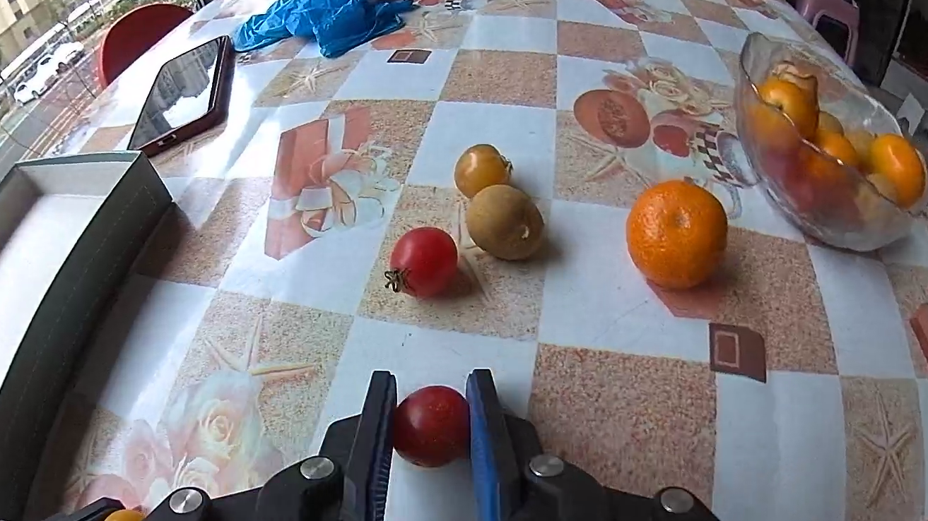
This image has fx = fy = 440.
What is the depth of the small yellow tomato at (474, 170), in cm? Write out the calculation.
True size: about 2.1 cm
Opposite edges: (455, 179), (505, 158)
Size in pixels = sqrt((505 - 455)^2 + (179 - 158)^2) = 54 px
Depth = focal length * true size / size in pixels = 440 * 2.1 / 54 = 17.1 cm
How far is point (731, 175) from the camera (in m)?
0.17
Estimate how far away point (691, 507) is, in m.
0.06
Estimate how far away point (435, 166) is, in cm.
19.2
